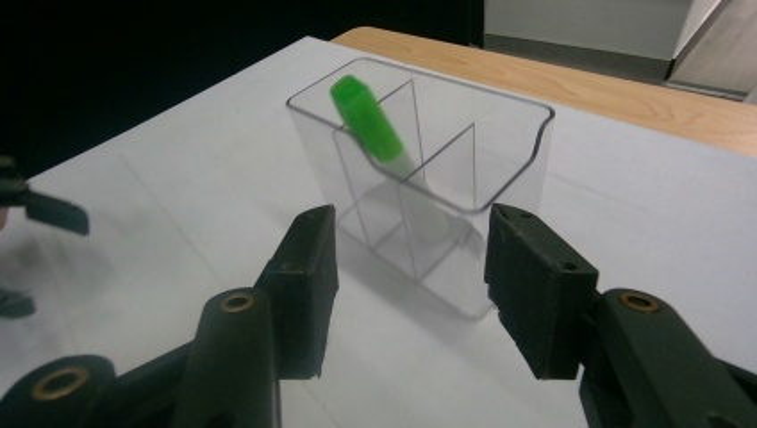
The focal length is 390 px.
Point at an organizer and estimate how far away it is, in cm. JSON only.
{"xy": [472, 129], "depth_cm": 20.9}
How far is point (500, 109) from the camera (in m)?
0.186
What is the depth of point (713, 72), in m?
1.268
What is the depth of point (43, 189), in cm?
39.1
